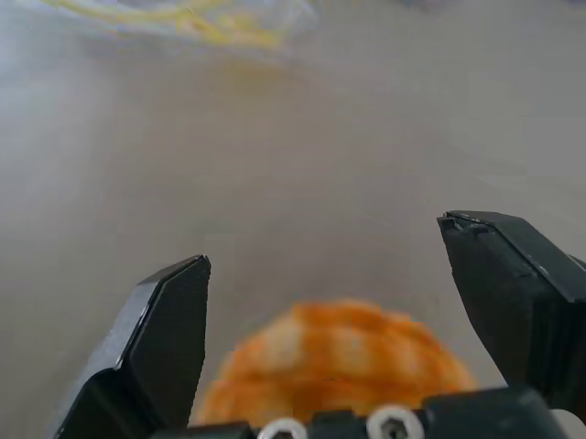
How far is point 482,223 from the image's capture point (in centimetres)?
8.0

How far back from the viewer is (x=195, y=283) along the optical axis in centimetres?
9.5

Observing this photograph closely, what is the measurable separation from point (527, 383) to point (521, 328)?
0.42 inches

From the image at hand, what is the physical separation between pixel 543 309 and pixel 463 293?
0.028 m

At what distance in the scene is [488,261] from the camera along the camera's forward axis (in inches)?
2.95

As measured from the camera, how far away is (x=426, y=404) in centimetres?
5.5

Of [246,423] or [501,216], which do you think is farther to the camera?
[501,216]

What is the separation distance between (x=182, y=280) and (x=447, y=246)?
7.0 cm

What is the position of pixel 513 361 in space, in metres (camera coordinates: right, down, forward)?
(0.043, 0.028, 0.069)

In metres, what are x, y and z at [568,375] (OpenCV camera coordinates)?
(0.048, 0.027, 0.061)

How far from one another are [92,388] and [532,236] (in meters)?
0.085

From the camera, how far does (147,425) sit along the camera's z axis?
0.220ft

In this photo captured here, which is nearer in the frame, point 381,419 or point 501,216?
point 381,419

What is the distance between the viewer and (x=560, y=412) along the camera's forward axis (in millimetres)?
65

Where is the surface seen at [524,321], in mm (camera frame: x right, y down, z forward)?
(42, 18, 65)

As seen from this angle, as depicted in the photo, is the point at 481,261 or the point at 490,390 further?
the point at 481,261

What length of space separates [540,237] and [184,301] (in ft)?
0.256

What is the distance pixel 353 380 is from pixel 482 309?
0.046 m

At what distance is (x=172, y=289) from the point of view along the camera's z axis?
8.1 centimetres

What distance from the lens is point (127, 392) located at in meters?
0.063

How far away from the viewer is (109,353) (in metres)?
0.063
